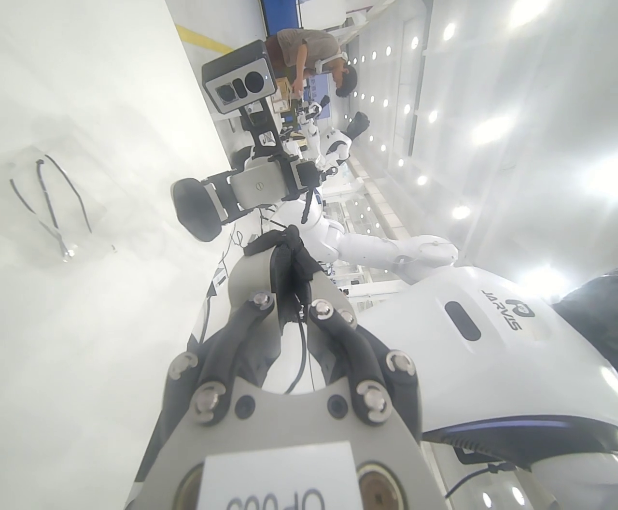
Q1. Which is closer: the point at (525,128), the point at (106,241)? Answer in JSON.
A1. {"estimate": "point at (106,241)"}

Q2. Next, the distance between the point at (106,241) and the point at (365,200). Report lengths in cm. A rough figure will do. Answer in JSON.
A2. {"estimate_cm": 632}

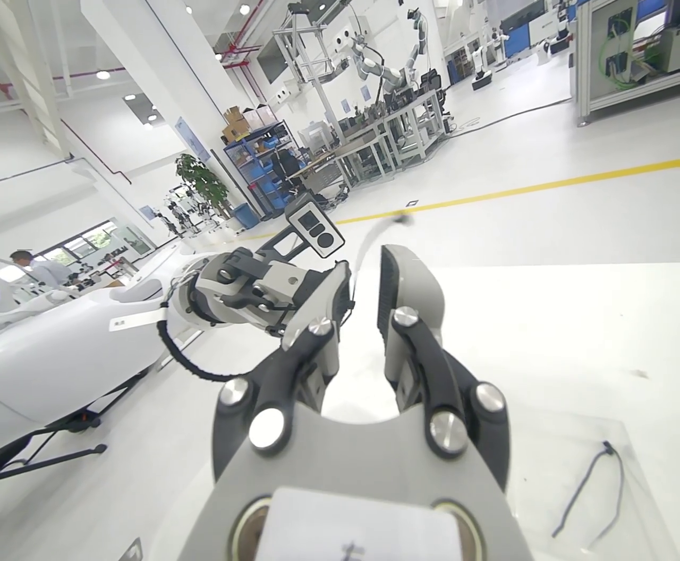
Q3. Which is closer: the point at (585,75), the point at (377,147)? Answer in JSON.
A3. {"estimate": "point at (585,75)"}

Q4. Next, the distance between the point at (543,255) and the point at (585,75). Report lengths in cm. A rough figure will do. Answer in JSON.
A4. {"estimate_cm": 200}

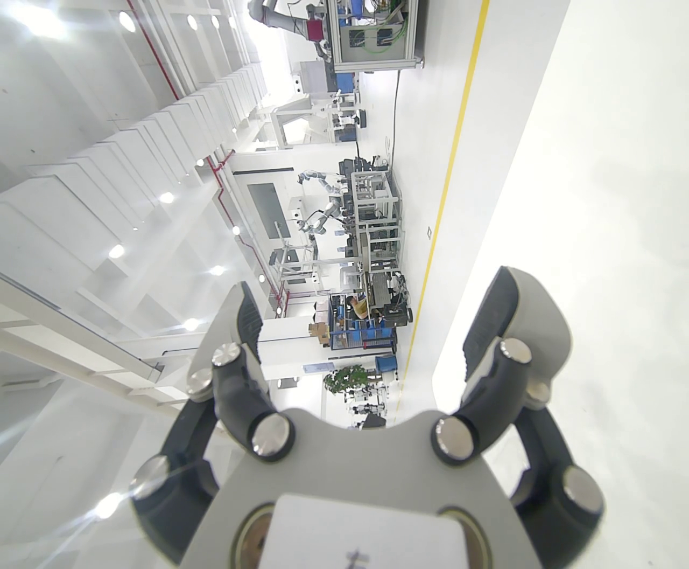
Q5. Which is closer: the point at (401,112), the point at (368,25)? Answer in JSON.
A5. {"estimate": "point at (368,25)"}

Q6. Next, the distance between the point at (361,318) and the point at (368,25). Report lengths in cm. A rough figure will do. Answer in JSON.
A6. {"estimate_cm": 426}

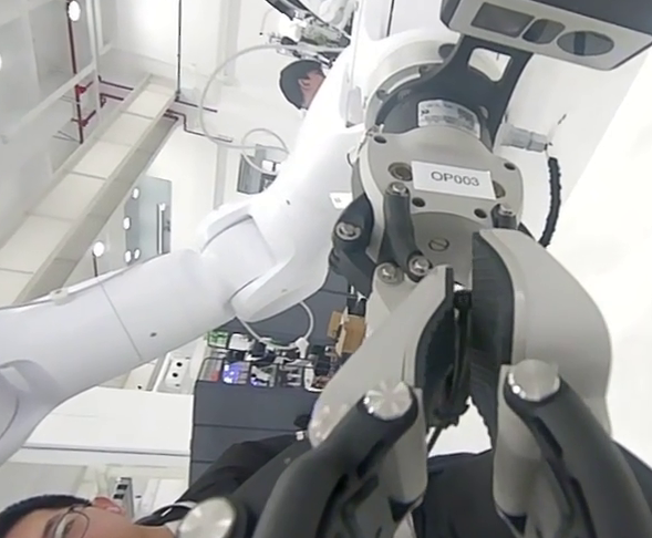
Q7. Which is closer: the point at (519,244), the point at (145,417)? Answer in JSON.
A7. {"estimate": "point at (519,244)"}

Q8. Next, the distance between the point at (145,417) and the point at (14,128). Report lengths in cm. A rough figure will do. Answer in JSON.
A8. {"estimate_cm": 340}

